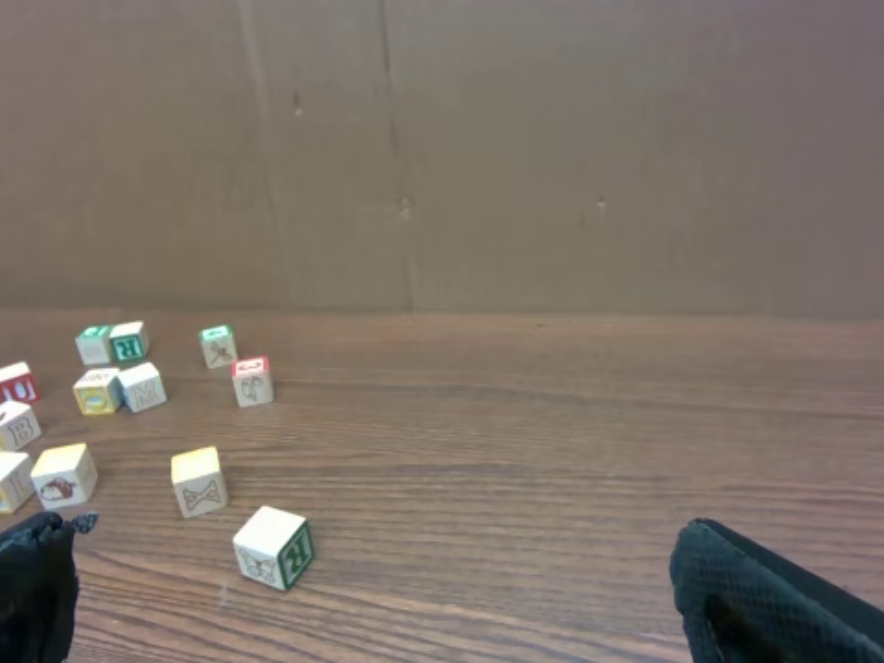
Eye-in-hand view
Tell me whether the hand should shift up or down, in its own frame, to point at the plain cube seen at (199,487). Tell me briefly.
Move the gripper down.
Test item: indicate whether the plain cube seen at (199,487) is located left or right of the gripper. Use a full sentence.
To reach the plain cube seen at (199,487), the hand has to go left.
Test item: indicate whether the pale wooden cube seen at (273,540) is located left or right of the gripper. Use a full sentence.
To reach the pale wooden cube seen at (273,540), the hand has to go left.
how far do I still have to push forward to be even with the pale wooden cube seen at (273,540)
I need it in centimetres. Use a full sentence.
Counting only the direction the gripper points, the pale wooden cube seen at (273,540) is ahead of the jaw tips by 17.1 cm.
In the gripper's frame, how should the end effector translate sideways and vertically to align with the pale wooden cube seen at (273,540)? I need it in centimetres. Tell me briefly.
Move 6.3 cm left and 16.4 cm down.
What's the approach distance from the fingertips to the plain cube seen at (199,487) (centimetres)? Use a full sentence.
Moving straight along its axis, the tool tip reaches the level of the plain cube seen at (199,487) after 23.2 cm.
